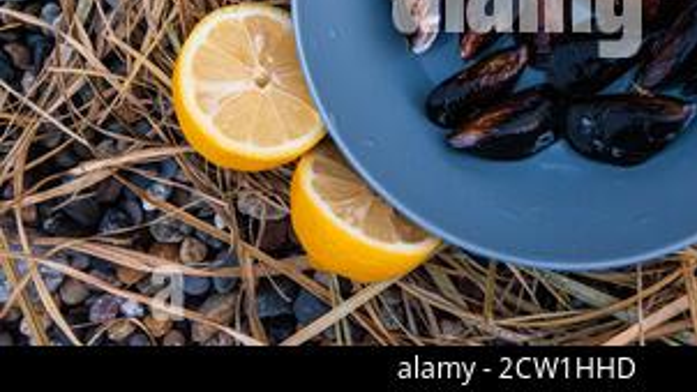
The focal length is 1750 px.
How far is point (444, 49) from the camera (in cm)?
68.4
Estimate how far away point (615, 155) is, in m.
0.660
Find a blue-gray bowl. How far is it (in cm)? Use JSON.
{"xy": [557, 178], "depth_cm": 67.3}
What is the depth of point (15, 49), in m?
0.692
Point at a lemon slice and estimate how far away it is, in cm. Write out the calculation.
Position in the image: (245, 91)
Opposite edges: (225, 8), (266, 167)
Size in pixels = √((266 - 225)² + (167 - 8)²) = 164 px
True size ≈ 6.2 cm
Depth = focal length · true size / size in pixels = 1750 · 6.2 / 164 = 66.2 cm
